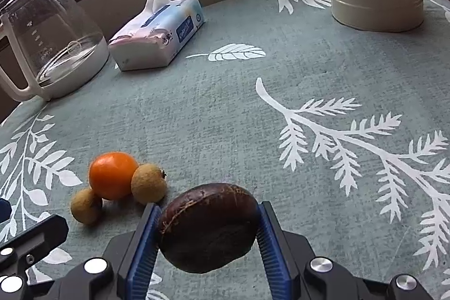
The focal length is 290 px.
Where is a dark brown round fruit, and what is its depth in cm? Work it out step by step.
Position in the image: (208, 233)
Opposite edges: (161, 250), (257, 202)
Apparent size = sqrt((257 - 161)**2 + (250 - 202)**2) = 107 px
Real size ~ 4.0 cm
Distance = focal length * real size / apparent size = 290 * 4.0 / 107 = 10.8 cm
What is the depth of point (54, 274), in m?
0.184
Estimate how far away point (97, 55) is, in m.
0.451
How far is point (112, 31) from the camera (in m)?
0.600
